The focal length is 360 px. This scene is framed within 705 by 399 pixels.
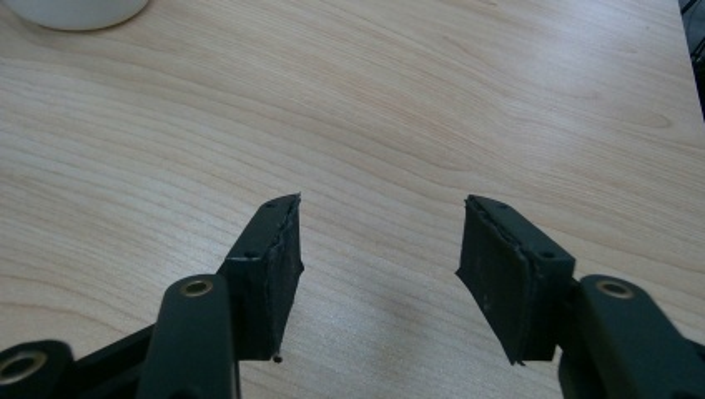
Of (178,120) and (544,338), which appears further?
(178,120)

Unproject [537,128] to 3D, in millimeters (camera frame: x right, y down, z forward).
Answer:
(97, -37, 189)

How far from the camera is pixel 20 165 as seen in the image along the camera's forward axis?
141 millimetres

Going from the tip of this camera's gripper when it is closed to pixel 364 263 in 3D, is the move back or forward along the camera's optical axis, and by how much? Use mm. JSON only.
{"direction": "forward", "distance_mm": 26}

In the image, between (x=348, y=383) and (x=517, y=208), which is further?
(x=517, y=208)

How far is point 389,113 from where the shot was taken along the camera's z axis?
181 mm

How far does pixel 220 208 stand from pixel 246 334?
0.079 metres

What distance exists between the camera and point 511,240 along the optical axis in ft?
0.255

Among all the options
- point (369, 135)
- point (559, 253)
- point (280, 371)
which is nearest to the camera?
point (559, 253)

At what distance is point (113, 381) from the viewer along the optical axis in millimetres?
60

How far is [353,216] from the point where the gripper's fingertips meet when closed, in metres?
0.037

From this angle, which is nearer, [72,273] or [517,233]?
[517,233]

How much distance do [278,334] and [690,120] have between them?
0.260 metres

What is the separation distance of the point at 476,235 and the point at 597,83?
18.6 cm

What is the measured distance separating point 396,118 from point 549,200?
8.1 cm

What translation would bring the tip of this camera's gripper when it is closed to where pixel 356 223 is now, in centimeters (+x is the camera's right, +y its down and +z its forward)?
(-0.7, 0.3, 3.5)

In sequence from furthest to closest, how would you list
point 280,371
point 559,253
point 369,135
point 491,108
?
1. point 491,108
2. point 369,135
3. point 280,371
4. point 559,253

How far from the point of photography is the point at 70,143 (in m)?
0.149

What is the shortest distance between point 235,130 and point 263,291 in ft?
0.360

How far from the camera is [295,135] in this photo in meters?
0.166

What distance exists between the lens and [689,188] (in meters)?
0.181

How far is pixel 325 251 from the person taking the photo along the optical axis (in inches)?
5.48

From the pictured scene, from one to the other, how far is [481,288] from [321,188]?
0.082 meters

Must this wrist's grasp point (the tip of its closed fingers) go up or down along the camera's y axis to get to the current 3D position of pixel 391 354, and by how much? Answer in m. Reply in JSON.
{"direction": "down", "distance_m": 0.047}

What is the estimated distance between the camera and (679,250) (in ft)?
0.526

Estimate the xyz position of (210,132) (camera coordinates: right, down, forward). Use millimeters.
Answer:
(-63, -30, 161)

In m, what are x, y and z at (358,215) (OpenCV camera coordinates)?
(0.003, 0.007, 0.149)
